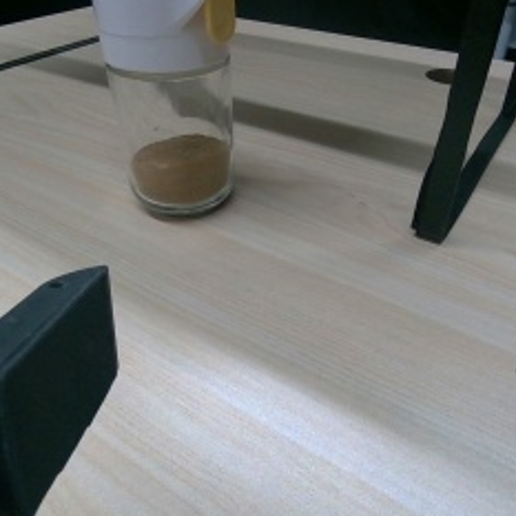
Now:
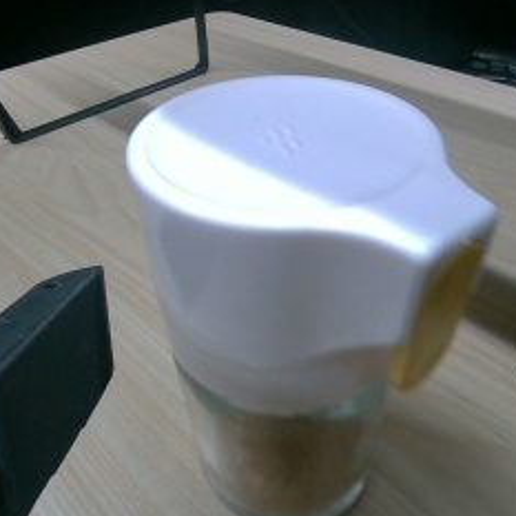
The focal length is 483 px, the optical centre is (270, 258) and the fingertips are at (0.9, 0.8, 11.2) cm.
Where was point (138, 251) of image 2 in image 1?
[78, 131]
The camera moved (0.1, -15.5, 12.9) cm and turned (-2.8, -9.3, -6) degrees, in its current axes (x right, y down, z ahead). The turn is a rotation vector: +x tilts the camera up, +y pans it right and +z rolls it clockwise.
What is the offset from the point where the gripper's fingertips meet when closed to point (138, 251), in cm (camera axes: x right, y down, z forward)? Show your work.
Same point in image 1: (78, 131)
Lens distortion: small
Corrected for the turn = (78, 131) rotated by (2.8, 9.3, 6) degrees = (177, 97)
Disparity in y = 97 − 251 = -154 px
Pixels from centre = 97 − 258 = -161 px
Depth = (focal length × move down − pixels from centre × move ahead) / disparity = (483 × (-15.5) − (-161) × 12.9) / (-154) = (-7486.5 − (-2076.9)) / (-154) = -5409.6 / (-154) = 35.1 cm
Right of the camera = (x − centre x) × depth / focal length = (138 − 270) × 35.1 / 483 = -9.6 cm
Down from the camera = (y − centre y) × depth / focal length = (251 − 258) × 35.1 / 483 = -0.5 cm
From the fingertips = (right, down, depth) − fingertips = (-9.6, -0.5, 35.1) − (0.9, 0.8, 11.2) = (-10.5, -1.3, 23.9) cm
Would closing now pinch that exact spot? no
